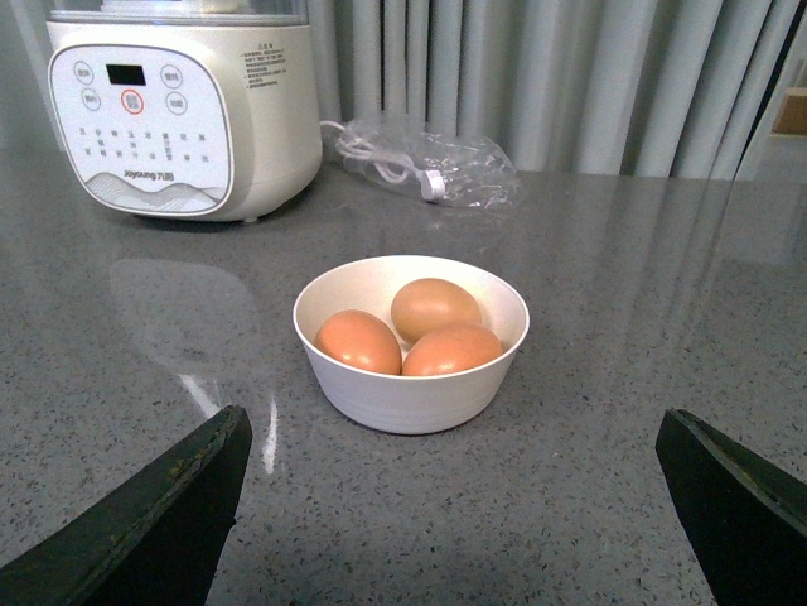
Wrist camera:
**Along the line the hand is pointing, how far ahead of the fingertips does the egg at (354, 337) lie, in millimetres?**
127 mm

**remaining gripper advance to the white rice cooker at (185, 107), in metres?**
0.331 m

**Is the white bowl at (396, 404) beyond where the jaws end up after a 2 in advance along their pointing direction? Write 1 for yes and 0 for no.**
1

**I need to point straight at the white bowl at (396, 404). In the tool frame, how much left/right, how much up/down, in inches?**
left by 0.5 in and down by 3.0 in

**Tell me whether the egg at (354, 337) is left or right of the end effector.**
left

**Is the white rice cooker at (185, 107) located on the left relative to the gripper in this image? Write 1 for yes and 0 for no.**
1

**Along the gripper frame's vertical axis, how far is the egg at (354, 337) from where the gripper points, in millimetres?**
down by 63 mm

